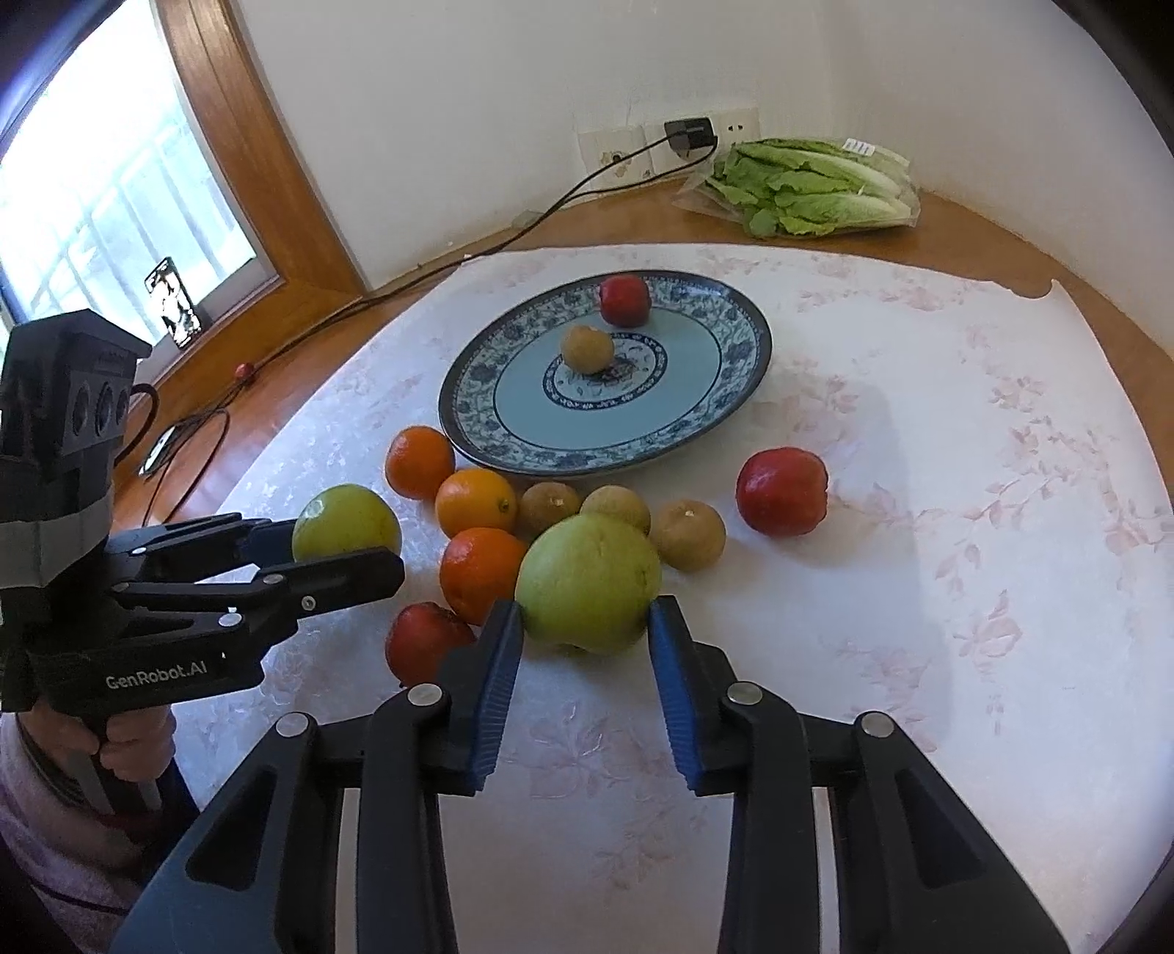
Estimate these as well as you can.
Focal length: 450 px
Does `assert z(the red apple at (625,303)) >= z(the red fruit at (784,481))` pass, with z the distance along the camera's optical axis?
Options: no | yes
yes
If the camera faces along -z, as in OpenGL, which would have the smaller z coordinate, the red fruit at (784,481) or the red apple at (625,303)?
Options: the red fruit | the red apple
the red apple
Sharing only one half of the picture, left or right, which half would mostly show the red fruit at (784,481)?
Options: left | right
right
